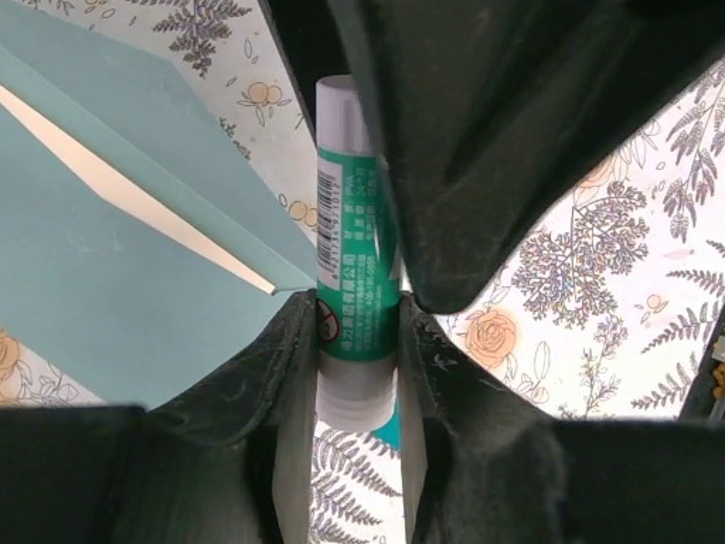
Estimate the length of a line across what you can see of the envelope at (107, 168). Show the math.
True span ≈ 15.0 cm
Opposite edges: (1, 323), (175, 70)
Apparent span = sqrt((175 - 1)^2 + (323 - 70)^2) = 307 px
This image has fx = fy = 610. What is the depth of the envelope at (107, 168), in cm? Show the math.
Depth = focal length * true span / apparent span = 610 * 15.0 / 307 = 29.8 cm
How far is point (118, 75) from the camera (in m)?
0.293
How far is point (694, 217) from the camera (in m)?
0.322
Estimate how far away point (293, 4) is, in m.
0.129
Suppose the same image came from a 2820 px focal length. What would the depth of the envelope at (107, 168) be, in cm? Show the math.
Depth = focal length * true span / apparent span = 2820 * 15.0 / 307 = 137.8 cm
